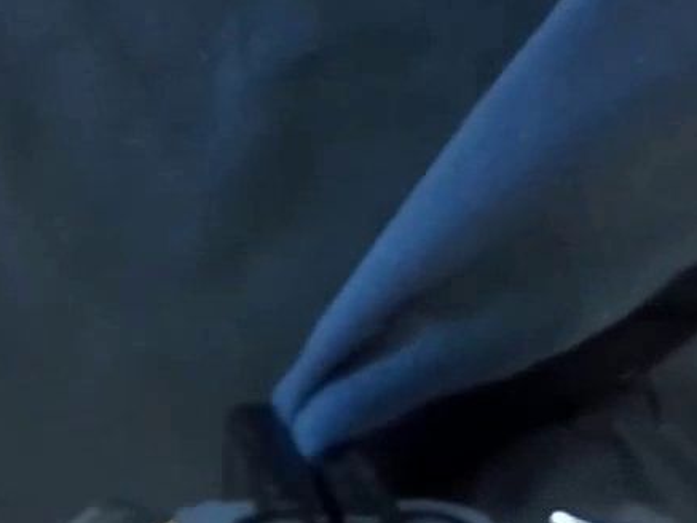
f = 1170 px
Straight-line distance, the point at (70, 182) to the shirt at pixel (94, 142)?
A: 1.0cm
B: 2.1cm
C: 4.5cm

A: 1.0cm

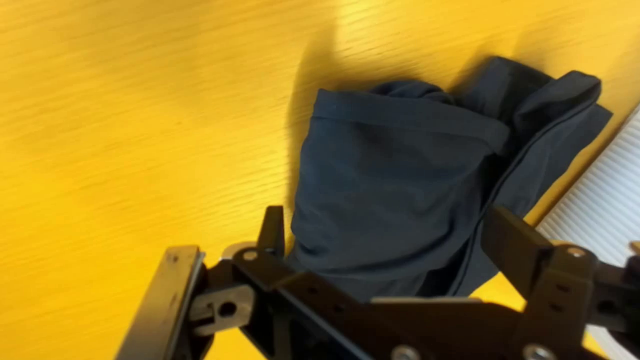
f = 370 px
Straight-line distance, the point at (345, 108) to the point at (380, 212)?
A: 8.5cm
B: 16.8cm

A: 8.5cm

